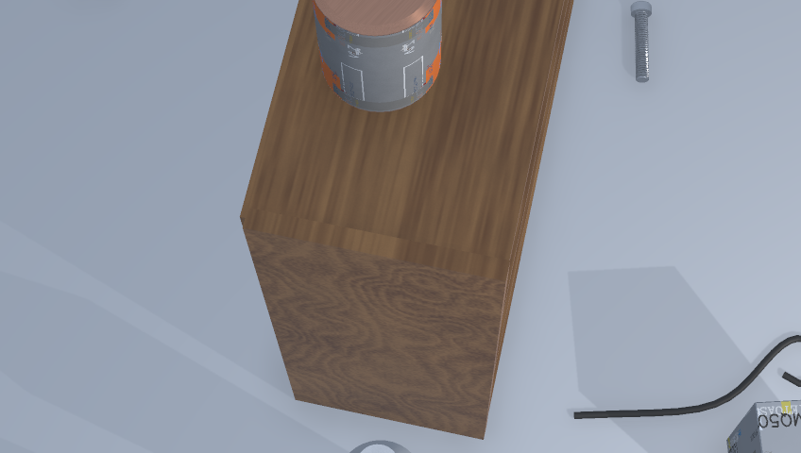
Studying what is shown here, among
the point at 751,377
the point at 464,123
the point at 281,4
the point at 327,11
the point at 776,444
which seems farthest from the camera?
the point at 281,4

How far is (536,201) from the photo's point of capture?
4.631 feet

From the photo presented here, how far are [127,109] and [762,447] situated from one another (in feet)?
2.054

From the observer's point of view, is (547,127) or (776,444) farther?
(547,127)

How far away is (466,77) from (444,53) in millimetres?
21

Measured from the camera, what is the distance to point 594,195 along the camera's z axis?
1.413 meters

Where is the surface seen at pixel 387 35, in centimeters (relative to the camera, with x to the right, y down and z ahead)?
(-0.7, -10.5, 89.5)

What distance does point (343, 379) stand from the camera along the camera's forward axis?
49.41 inches

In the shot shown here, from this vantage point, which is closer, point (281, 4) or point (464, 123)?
point (464, 123)

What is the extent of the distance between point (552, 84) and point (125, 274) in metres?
0.402

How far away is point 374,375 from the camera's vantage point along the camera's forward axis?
4.007 feet

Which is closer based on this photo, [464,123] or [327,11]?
[327,11]

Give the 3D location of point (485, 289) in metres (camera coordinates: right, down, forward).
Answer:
(0.051, 0.038, 0.976)

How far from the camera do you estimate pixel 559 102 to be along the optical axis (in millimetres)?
1444

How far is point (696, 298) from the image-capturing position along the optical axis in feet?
4.522

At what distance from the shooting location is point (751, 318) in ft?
4.499

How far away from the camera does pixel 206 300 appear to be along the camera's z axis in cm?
138.5

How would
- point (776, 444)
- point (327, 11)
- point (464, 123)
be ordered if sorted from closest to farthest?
point (327, 11)
point (464, 123)
point (776, 444)

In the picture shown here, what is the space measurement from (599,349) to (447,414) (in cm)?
15.8

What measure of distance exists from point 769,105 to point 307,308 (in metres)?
0.545

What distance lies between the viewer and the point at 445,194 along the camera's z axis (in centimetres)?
97.4

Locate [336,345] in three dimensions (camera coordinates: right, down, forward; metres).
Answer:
(-0.046, 0.086, 1.168)

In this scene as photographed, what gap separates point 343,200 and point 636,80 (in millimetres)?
540
